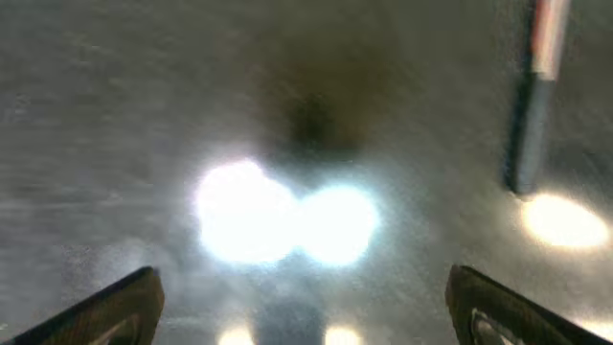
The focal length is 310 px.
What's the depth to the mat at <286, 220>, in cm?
22.9cm
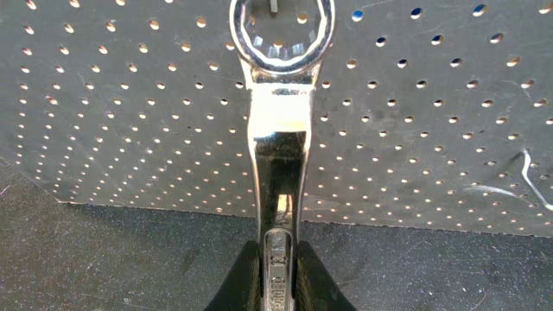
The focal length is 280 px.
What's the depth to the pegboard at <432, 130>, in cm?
17.7cm
